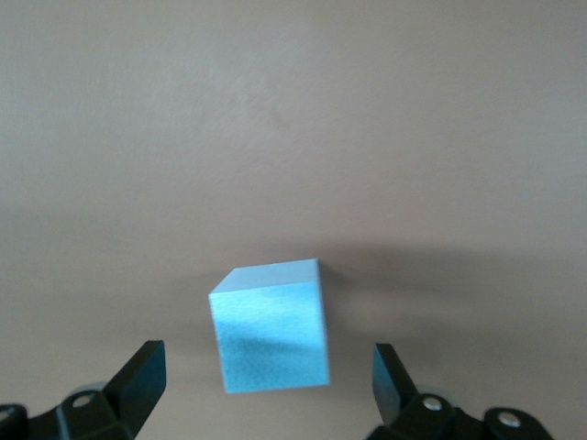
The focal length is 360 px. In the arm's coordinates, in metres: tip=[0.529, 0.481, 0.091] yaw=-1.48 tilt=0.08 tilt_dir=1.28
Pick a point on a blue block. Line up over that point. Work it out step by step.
Blue block: pixel (268, 315)
Going straight down, the gripper lands at: (277, 333)
Offset right in the picture ≈ -0.004 m
Offset up in the picture ≈ 0.010 m
Picture right, in the arm's axes = (cos(yaw), sin(yaw)) = (cos(-1.48), sin(-1.48)) = (0.091, -0.996)
Picture up, in the arm's axes = (-sin(yaw), cos(yaw)) = (0.996, 0.091)
Move = offset right × picture right + offset up × picture up = -0.004 × (0.091, -0.996) + 0.010 × (0.996, 0.091) = (0.010, 0.005) m
Target = tip + move = (0.529, 0.481) + (0.010, 0.005) = (0.539, 0.486) m
Distance to move = √(0.010² + 0.005²) = 0.011 m
Lined up already (within 0.02 m)? 0.011 < 0.02, so yes
